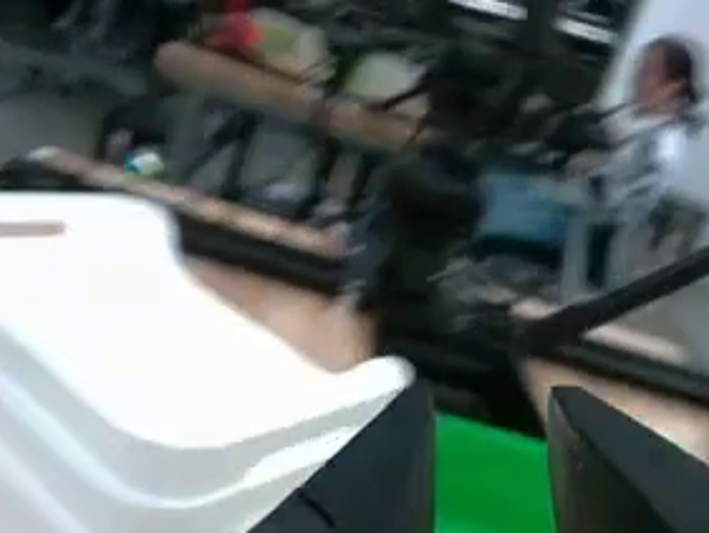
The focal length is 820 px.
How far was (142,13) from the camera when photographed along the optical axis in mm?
4555

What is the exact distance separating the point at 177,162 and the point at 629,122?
4.234 feet

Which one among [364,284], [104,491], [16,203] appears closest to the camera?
[104,491]

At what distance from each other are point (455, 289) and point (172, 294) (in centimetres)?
42.1

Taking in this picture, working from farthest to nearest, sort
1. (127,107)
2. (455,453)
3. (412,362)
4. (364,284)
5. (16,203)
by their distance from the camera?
1. (127,107)
2. (364,284)
3. (412,362)
4. (455,453)
5. (16,203)

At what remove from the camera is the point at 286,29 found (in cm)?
231.3

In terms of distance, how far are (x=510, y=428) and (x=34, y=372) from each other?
35.7 centimetres

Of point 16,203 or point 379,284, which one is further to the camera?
point 379,284

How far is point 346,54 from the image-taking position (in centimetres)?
226.5

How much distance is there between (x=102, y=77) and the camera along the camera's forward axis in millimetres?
4692

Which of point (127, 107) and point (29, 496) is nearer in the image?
point (29, 496)

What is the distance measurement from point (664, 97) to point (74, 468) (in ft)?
6.920

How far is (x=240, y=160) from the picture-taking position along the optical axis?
335.5 cm

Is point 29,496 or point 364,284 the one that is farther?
point 364,284

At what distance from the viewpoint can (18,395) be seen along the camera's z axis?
280 millimetres

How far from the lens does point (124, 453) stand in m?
0.255

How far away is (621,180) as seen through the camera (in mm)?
2219

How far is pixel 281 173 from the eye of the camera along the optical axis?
336.6 cm

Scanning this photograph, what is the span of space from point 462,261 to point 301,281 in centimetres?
15.9

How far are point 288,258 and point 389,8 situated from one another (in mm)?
305

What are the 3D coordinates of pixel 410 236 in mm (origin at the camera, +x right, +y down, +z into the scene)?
(53, -28, 771)

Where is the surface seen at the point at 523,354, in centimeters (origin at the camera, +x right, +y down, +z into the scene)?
(16.5, 8.6, 78.7)

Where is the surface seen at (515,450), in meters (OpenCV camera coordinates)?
(0.089, 0.101, 0.444)
